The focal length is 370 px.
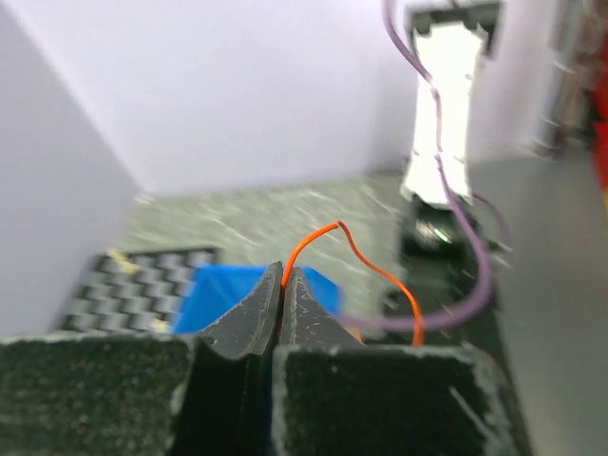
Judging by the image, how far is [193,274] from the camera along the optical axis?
0.763 metres

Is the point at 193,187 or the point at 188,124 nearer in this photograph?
the point at 188,124

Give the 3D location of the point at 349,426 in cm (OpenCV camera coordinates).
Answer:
(0.4, 1.6, 3.0)

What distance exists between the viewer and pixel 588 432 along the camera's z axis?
45.0 cm

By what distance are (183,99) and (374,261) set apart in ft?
1.766

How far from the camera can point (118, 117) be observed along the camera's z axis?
2.831ft

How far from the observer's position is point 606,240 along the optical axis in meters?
0.613

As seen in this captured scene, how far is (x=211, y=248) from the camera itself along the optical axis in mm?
802

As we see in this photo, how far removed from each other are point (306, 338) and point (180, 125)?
87.7cm

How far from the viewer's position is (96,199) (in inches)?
34.53

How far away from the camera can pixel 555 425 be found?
46.3cm

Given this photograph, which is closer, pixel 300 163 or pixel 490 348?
pixel 490 348

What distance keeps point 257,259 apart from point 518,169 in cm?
57.3

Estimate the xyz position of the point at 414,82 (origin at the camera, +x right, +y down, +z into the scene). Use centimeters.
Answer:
(22.2, -29.3, 73.2)

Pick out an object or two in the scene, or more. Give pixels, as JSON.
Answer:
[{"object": "orange wire", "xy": [357, 253]}]

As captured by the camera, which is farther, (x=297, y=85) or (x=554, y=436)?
(x=297, y=85)

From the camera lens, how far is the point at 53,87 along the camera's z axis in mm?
782

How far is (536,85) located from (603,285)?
394 millimetres
